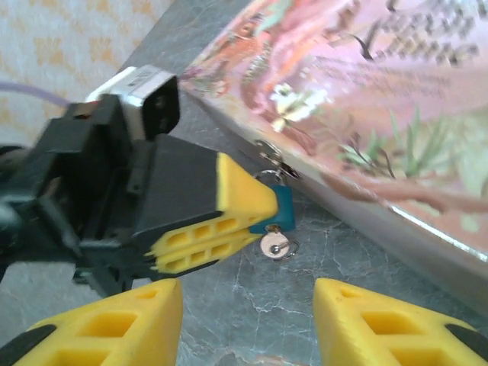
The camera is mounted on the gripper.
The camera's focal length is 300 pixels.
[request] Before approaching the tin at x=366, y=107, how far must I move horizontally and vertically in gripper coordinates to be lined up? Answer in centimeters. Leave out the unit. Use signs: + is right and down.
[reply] 5.6, -4.2
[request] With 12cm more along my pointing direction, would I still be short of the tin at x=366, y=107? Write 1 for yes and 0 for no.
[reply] 0
